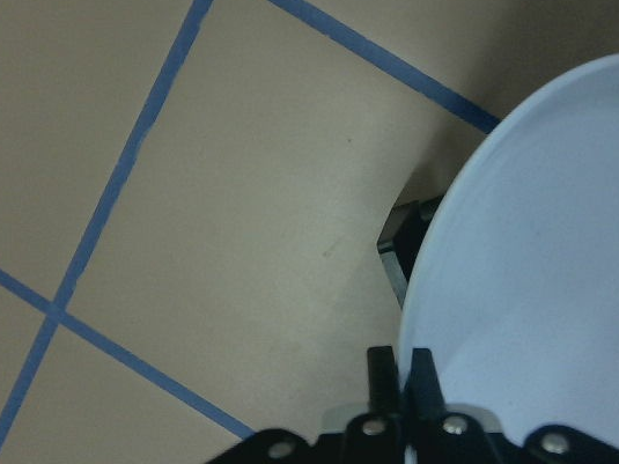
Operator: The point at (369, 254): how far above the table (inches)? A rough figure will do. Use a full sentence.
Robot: Measured up from the table, the point at (369, 254) is at 0 inches.
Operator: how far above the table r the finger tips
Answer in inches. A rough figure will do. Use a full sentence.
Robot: To bring its tips level with the table, the hand must descend 5 inches.
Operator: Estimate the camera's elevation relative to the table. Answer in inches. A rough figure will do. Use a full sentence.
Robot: The lens's height over the table is 11 inches.
